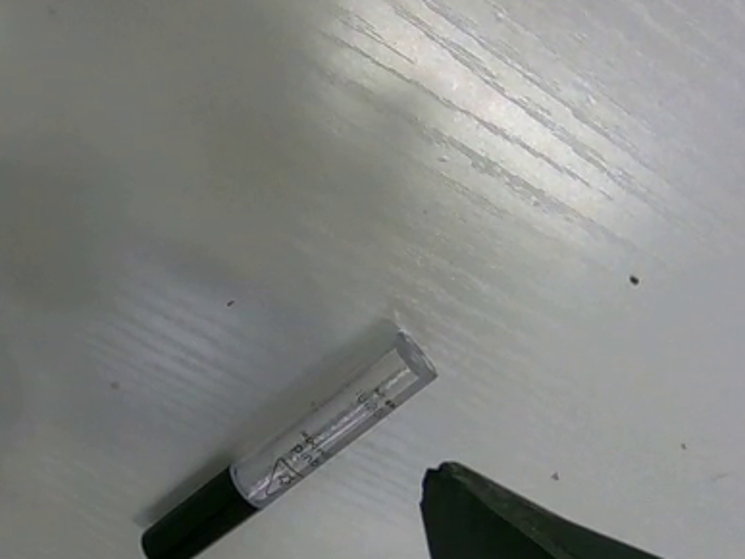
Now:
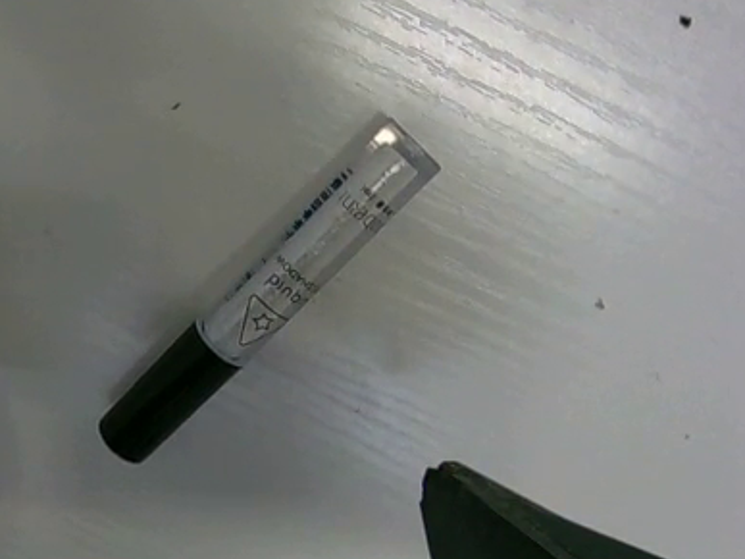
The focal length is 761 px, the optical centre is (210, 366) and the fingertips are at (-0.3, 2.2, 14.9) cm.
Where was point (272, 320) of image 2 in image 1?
[292, 478]
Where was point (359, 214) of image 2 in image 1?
[368, 406]
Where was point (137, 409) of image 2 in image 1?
[175, 533]
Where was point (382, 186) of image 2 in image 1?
[389, 387]
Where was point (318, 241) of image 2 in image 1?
[335, 422]
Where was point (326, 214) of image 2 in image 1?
[342, 401]
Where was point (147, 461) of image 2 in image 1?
out of view
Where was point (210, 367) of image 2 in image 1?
[237, 503]
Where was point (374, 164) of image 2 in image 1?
[384, 369]
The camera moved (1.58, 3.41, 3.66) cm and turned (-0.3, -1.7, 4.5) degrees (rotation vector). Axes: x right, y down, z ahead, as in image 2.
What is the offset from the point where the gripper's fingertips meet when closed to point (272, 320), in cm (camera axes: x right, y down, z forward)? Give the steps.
In image 1: (292, 478)
Lens distortion: small
Without the rotation = (292, 478) rotated by (0.3, 1.7, -4.5) degrees = (323, 467)
Disparity in y = 467 - 320 = 147 px
Pixels from centre = 467 - 366 = 101 px
Depth = (focal length × move down - pixels from centre × move ahead) / disparity = (761 × 3.41 - 101 × 3.66) / 147 = (2595.01 - 369.66) / 147 = 2225.35 / 147 = 15.1 cm
Right of the camera = (x - centre x) × depth / focal length = (272 - 210) × 15.1 / 761 = 1.2 cm
Down from the camera = (y - centre y) × depth / focal length = (320 - 366) × 15.1 / 761 = -0.9 cm
From the fingertips = (right, down, depth) - fingertips = (1.2, -0.9, 15.1) - (-0.3, 2.2, 14.9) = (1.5, -3.1, 0.2) cm
Would closing now pinch that exact spot? no
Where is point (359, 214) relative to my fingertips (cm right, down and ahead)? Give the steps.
In image 1: (368, 406)
Lens distortion: small
Without the rotation = (368, 406) rotated by (0.3, 1.7, -4.5) degrees = (394, 389)
Disparity in y = 389 - 214 = 175 px
Pixels from centre = 389 - 366 = 23 px
Depth = (focal length × move down - pixels from centre × move ahead) / disparity = (761 × 3.41 - 23 × 3.66) / 175 = (2595.01 - 84.18) / 175 = 2510.83 / 175 = 14.3 cm
Right of the camera = (x - centre x) × depth / focal length = (359 - 210) × 14.3 / 761 = 2.8 cm
Down from the camera = (y - centre y) × depth / focal length = (214 - 366) × 14.3 / 761 = -2.9 cm
From the fingertips = (right, down, depth) - fingertips = (2.8, -2.9, 14.3) - (-0.3, 2.2, 14.9) = (3.1, -5.1, -0.6) cm
Would closing now pinch that exact spot? no
